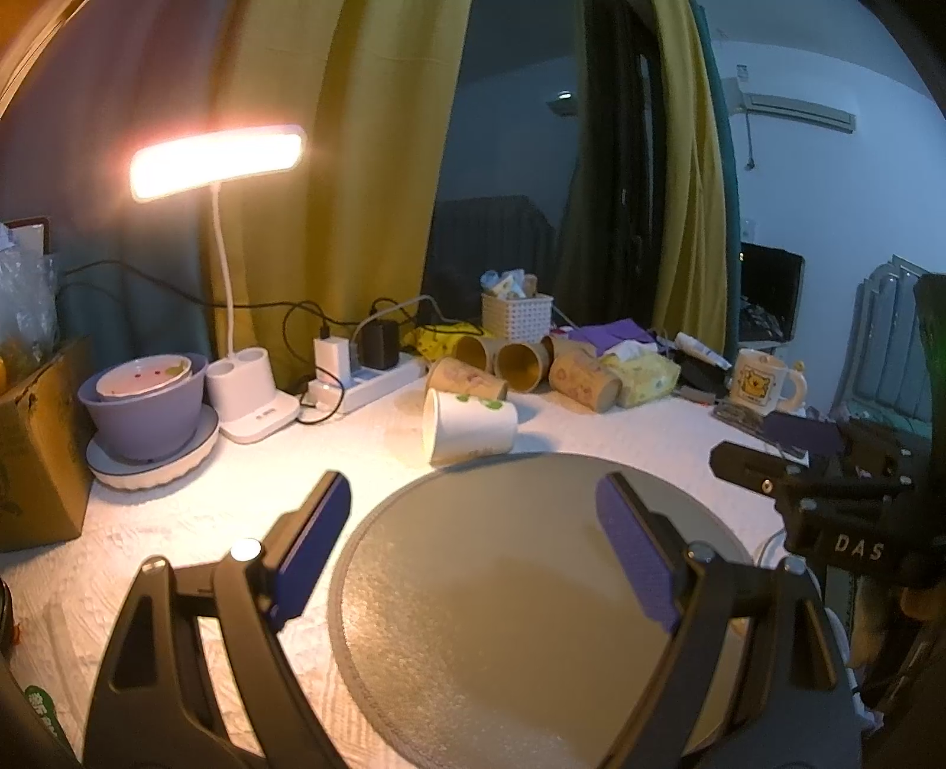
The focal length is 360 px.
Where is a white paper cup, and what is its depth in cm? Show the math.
Pixel: (461, 425)
Endpoints: (464, 460), (474, 396)
Size in pixels = √((474 − 464)² + (460 − 396)²) = 65 px
Real size ≈ 6.1 cm
Distance from the camera = focal length × real size ÷ size in pixels = 360 × 6.1 ÷ 65 = 33.8 cm
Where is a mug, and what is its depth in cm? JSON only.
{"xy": [760, 375], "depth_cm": 43.8}
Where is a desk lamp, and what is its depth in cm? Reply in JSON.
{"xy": [248, 401], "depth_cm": 37.2}
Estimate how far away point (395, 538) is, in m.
0.244
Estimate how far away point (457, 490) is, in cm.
30.4
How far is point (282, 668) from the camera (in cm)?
4.2
